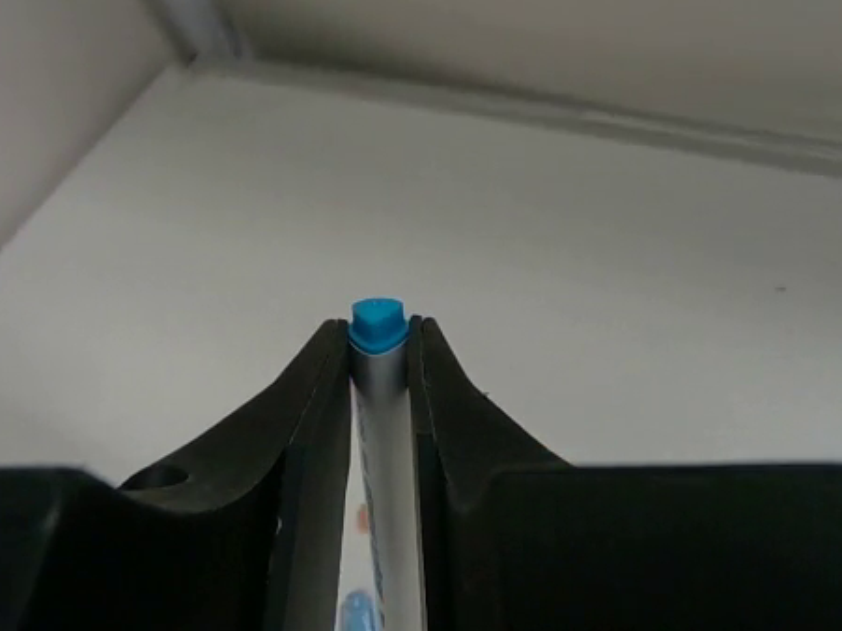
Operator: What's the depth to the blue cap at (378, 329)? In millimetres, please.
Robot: 135 mm
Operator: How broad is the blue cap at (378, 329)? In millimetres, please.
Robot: 10 mm
